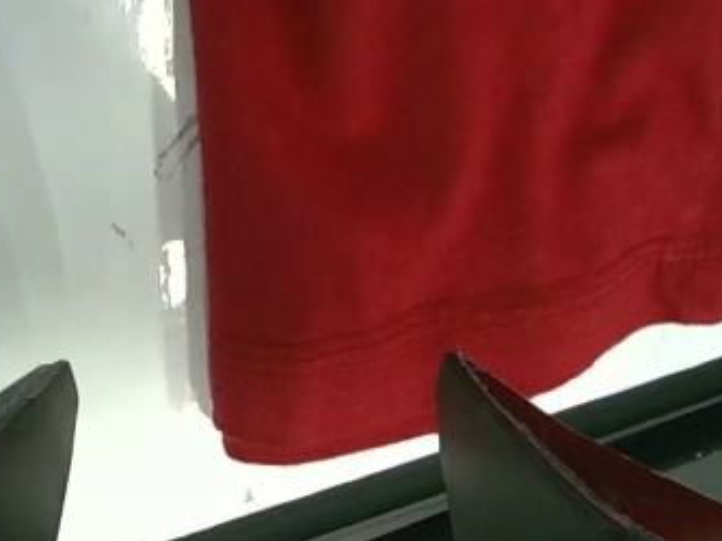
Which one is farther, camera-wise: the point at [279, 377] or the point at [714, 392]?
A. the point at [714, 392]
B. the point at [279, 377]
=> A
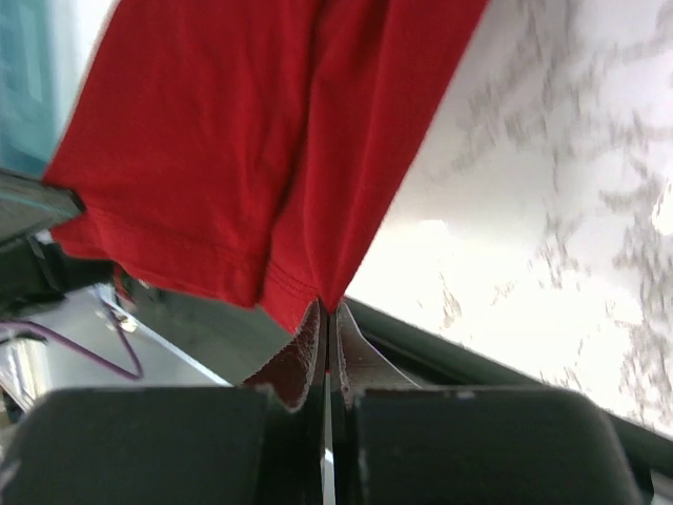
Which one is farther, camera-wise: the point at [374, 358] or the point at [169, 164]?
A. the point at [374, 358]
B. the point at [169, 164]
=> B
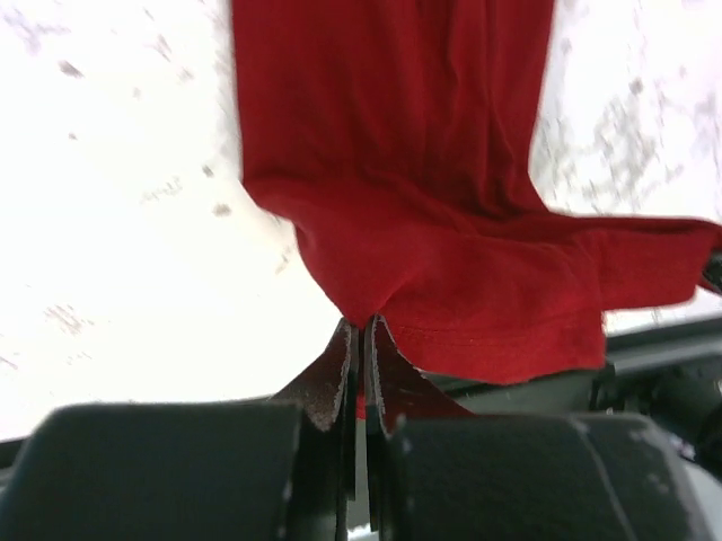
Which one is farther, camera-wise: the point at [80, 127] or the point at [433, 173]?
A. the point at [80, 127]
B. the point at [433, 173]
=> B
